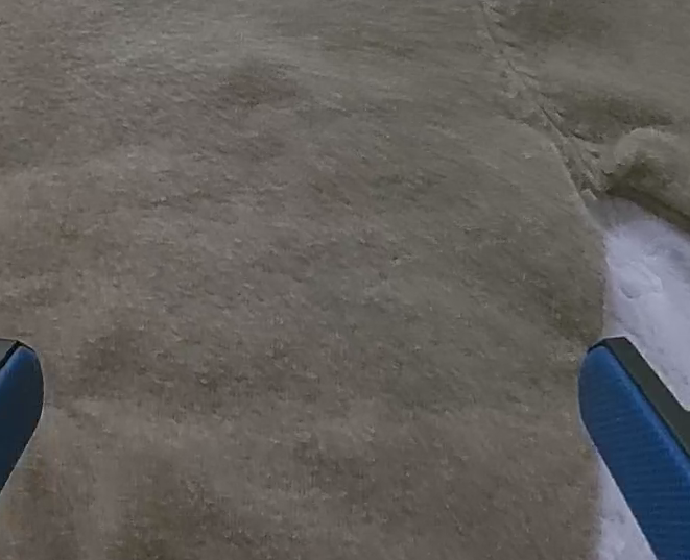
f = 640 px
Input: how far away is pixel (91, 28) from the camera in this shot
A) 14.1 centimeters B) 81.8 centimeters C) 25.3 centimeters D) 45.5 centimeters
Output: C
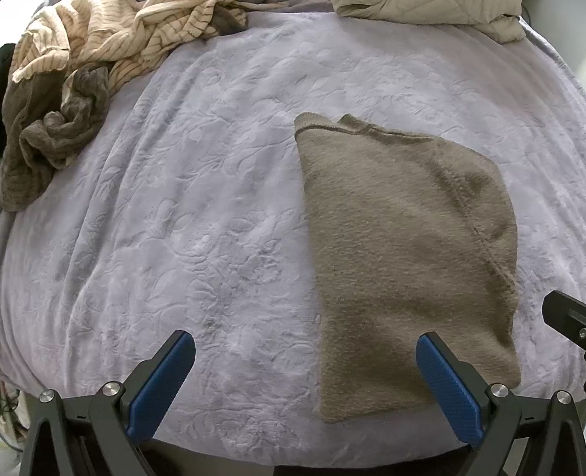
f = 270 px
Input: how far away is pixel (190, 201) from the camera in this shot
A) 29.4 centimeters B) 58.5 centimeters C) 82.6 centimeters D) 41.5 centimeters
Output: A
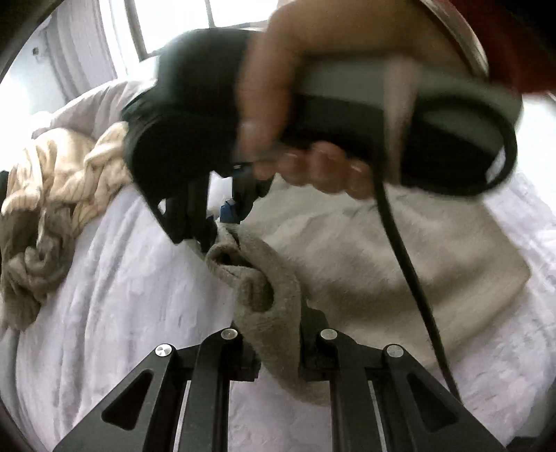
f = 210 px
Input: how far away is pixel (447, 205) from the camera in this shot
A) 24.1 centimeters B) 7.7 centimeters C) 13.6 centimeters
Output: A
